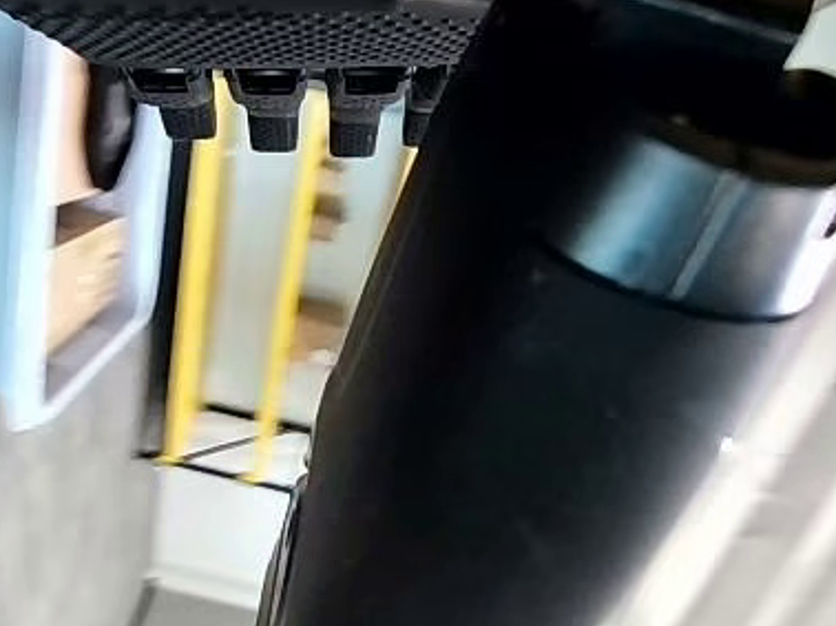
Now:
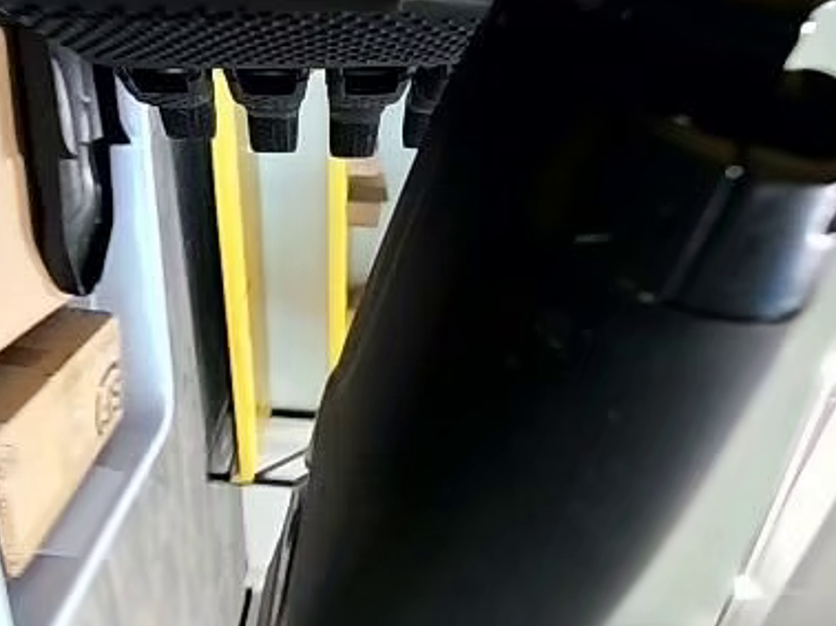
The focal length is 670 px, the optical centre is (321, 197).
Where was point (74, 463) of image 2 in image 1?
[78, 309]
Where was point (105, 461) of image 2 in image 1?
[97, 323]
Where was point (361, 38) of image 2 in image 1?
on the gripper
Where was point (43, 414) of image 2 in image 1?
[69, 261]
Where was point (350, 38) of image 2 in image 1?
on the gripper
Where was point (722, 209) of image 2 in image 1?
on the gripper
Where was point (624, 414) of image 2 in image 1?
on the gripper
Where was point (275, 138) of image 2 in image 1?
on the gripper
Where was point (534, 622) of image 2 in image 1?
on the gripper
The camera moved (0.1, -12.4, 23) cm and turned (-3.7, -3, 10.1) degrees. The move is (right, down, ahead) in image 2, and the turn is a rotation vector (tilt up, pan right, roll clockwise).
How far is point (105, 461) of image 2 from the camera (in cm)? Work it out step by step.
Match in image 1: (97, 323)
Lens distortion: small
With the camera's turn undone = (97, 323) rotated by (3.7, 3, -10.1) degrees = (159, 311)
Parallax in y = 311 - 461 = -150 px
Pixels from centre = 311 - 197 = 114 px
Depth = (focal length · move down - pixels from centre · move ahead) / parallax = (670 · (-12.4) - 114 · 23) / (-150) = (-8308 - 2622) / (-150) = -10930 / (-150) = 72.9 cm
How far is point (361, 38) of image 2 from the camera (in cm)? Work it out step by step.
Match in image 1: it moves with the camera, so can't triangulate
Depth by eye ≈ 7.6 cm
